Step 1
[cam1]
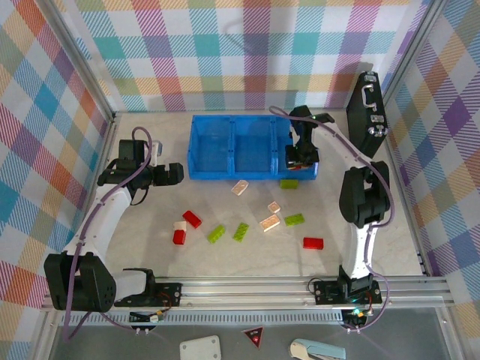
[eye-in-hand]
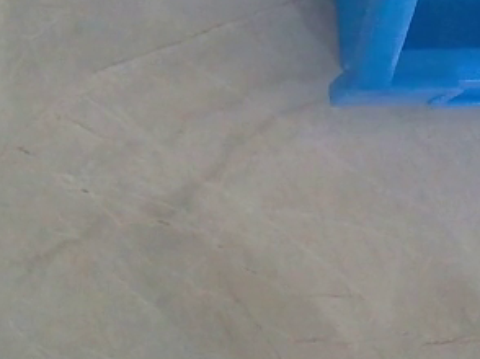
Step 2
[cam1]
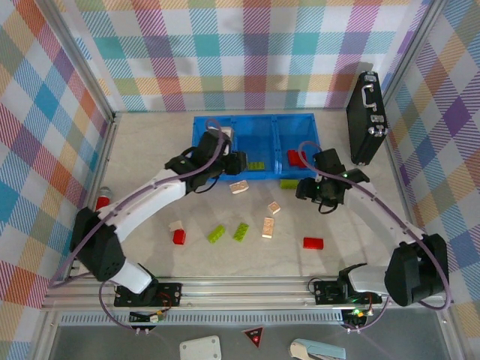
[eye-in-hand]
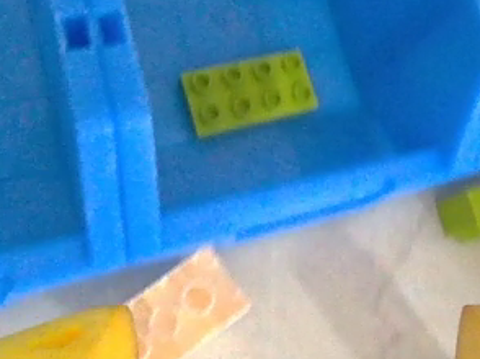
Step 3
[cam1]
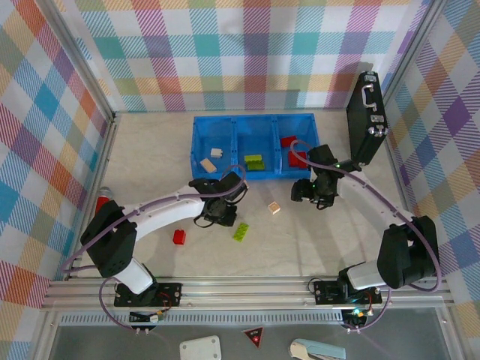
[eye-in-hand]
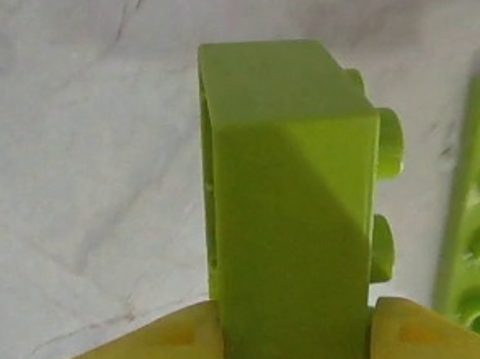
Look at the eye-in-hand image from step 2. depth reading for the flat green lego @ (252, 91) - 31.5 centimetres
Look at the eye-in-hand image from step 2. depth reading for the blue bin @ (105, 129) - 19.2 centimetres
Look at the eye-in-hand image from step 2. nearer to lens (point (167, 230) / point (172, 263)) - point (167, 230)
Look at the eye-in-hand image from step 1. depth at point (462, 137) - 27.6 centimetres
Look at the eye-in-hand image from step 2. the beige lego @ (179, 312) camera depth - 27.5 centimetres
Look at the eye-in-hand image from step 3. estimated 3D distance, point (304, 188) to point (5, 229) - 10.7 centimetres
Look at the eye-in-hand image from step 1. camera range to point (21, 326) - 24.7 centimetres
